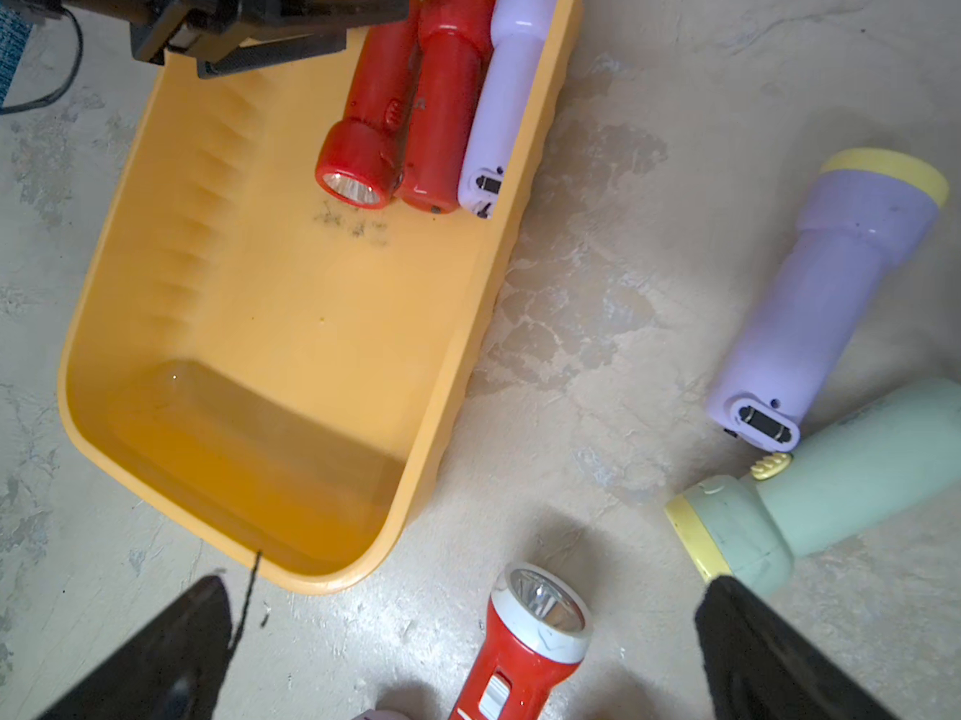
Q1. How far must the fingertips go to be at the pale green flashlight seen at 869,477? Roughly is fine.
A1. Something like 18 cm.

Q2. How far must the fingertips go to be at the box seen at 264,325? Roughly is fine.
A2. Something like 29 cm.

